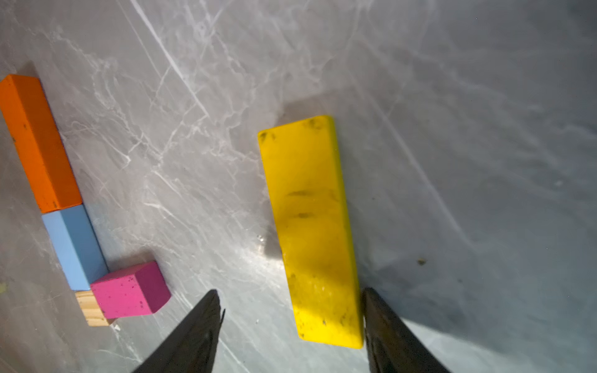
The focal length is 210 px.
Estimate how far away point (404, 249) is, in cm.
8.8
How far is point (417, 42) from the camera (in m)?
0.072
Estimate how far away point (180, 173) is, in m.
0.122
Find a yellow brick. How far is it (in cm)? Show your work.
Pixel: (310, 226)
Opposite edges: (279, 243), (351, 230)
Apparent size = √((351 − 279)² + (243 − 230)²) = 73 px
True size ≈ 3.0 cm
Distance from the camera = focal length × true size / apparent size = 210 × 3.0 / 73 = 8.6 cm
